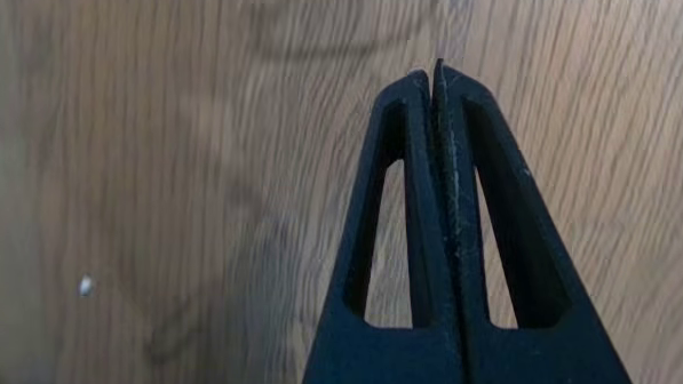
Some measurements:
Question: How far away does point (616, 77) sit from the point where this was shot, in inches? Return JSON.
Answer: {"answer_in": 16.1}

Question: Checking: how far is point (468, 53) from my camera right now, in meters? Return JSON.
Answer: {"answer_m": 0.407}

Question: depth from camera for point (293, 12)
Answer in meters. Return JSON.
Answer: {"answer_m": 0.401}

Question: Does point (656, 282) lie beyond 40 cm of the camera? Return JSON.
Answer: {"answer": true}

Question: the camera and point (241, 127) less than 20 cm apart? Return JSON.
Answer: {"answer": false}

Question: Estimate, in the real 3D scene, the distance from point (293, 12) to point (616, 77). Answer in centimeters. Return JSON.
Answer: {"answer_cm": 18.7}

